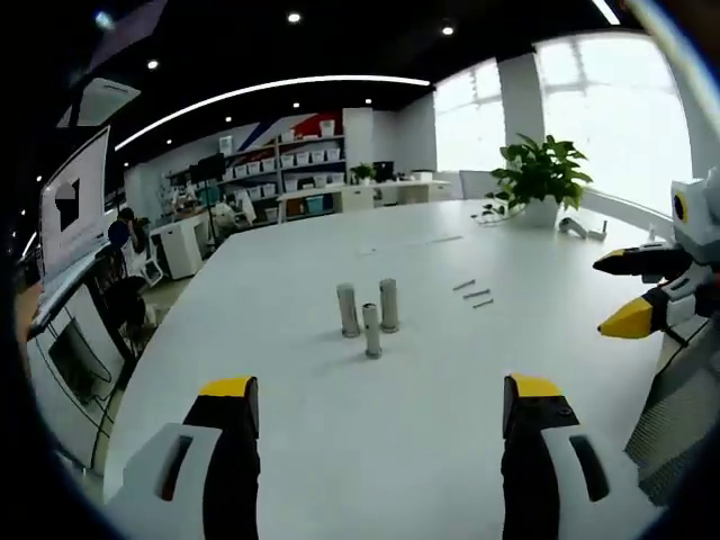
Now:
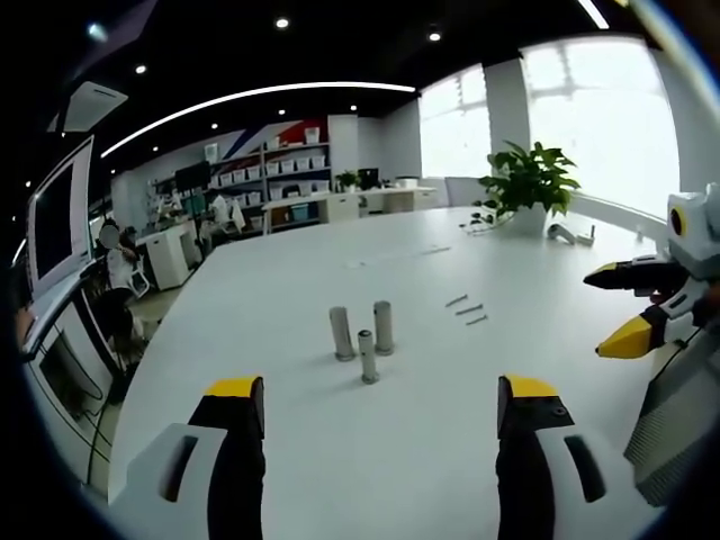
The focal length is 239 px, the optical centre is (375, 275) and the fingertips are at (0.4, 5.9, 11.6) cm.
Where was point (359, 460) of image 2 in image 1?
[360, 437]
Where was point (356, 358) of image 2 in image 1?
[361, 334]
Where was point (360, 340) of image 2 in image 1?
[364, 314]
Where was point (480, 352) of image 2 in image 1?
[486, 336]
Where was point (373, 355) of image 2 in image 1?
[377, 330]
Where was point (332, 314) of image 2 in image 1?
[340, 292]
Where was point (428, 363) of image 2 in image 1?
[433, 343]
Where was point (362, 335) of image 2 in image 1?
[366, 308]
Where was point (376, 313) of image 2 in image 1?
[382, 290]
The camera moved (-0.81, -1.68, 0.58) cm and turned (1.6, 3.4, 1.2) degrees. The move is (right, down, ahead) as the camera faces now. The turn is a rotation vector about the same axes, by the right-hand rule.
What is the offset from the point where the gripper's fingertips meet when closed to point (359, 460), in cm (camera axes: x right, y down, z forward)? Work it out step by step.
In image 1: (360, 437)
Lens distortion: too large to triangulate
Depth ≈ 15.1 cm
Right of the camera ≈ -1.3 cm
Down from the camera ≈ 15.1 cm
From the fingertips = (right, down, depth) - fingertips = (-1.3, 15.1, 15.1) - (0.4, 5.9, 11.6) = (-1.7, 9.2, 3.5) cm
If I closed now, would that point be between the fingertips? no
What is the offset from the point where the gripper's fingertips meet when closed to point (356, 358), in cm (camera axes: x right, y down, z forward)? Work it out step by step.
In image 1: (361, 334)
Lens distortion: too large to triangulate
Depth ≈ 27.2 cm
Right of the camera ≈ -2.3 cm
Down from the camera ≈ 9.9 cm
From the fingertips = (right, down, depth) - fingertips = (-2.3, 9.9, 27.2) - (0.4, 5.9, 11.6) = (-2.7, 4.0, 15.6) cm
If I closed now, would that point be between the fingertips? no
